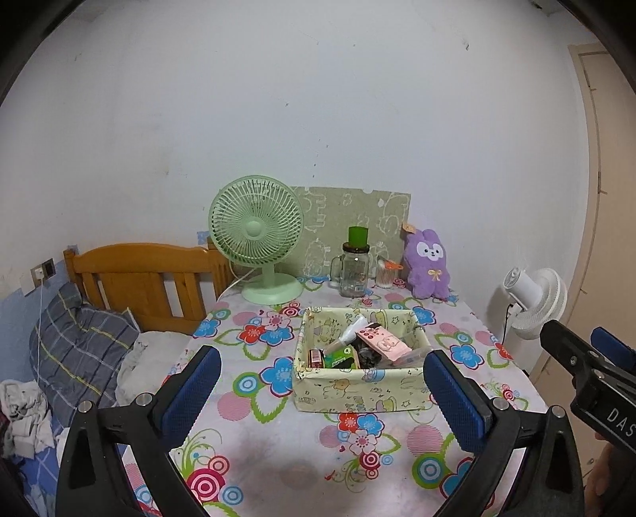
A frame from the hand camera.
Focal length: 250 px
Q1. By what amount is the spot at <163, 298> deeper than the spot at <397, 184>? Use a full sentence.
A1. Along the optical axis, the spot at <163, 298> is offset behind the spot at <397, 184> by 0.119 m.

Q2. Range to the spot at <256, 418>? Use a full sentence.
A2. The camera sees the spot at <256, 418> at a depth of 0.314 m.

Q3. Depth estimate for the spot at <265, 315>, please. Use a full sentence.
A3. From the lens, the spot at <265, 315> is about 0.575 m away.

Q4. Estimate the camera's range to the spot at <311, 270>. Use a full sentence.
A4. The depth at the spot at <311, 270> is 0.796 m.

Q5. How far is the spot at <498, 251> from where the picture was taken? Use a full sentence.
A5. The depth at the spot at <498, 251> is 0.769 m.

Q6. Let me know the depth of the spot at <205, 199>. Use a full sentence.
A6. The spot at <205, 199> lies at roughly 0.692 m from the camera.

